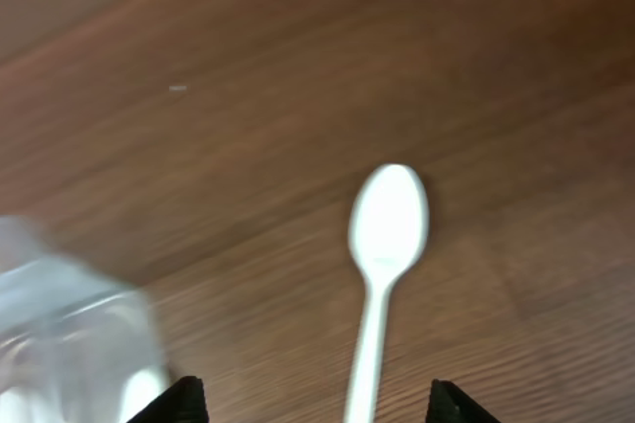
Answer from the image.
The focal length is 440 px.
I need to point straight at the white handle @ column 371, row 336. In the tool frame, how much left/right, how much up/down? right 2.9 cm; down 7.2 cm
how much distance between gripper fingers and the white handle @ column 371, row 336 14.3 cm
